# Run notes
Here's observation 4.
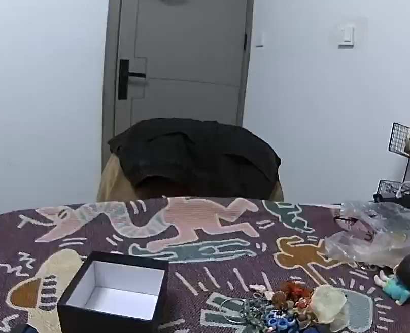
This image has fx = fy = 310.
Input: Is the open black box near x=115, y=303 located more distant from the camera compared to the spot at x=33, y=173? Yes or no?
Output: No
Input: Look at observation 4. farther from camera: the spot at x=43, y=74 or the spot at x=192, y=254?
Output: The spot at x=43, y=74
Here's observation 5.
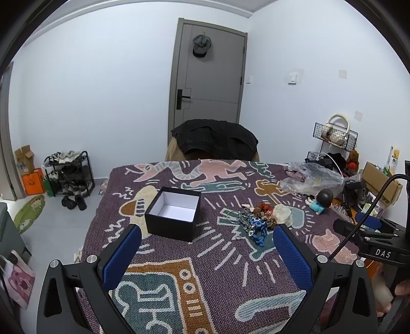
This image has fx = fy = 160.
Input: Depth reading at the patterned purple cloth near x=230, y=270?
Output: 0.26 m
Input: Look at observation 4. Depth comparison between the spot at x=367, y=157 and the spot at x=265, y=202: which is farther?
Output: The spot at x=367, y=157
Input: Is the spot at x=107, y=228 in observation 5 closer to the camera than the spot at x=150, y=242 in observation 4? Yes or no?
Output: Yes
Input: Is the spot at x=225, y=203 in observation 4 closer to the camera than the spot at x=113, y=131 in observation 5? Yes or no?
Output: Yes
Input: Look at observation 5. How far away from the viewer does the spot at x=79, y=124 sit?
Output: 1.29 m
